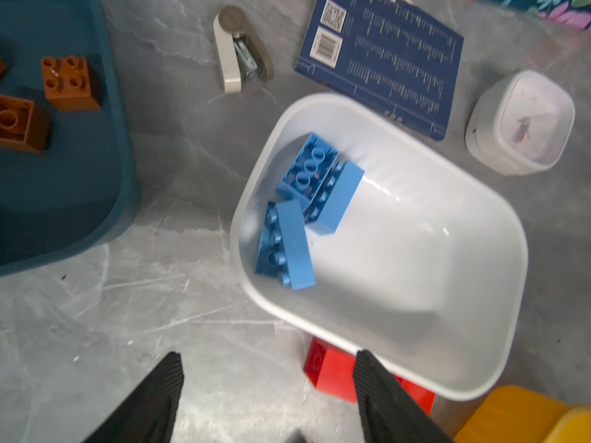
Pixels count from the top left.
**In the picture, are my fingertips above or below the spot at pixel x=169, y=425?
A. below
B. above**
B.

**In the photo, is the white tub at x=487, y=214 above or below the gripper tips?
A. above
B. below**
A.

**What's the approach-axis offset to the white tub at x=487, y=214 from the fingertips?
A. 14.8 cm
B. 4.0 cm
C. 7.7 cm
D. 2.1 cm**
A.

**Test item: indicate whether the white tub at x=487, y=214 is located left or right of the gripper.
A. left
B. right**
B.

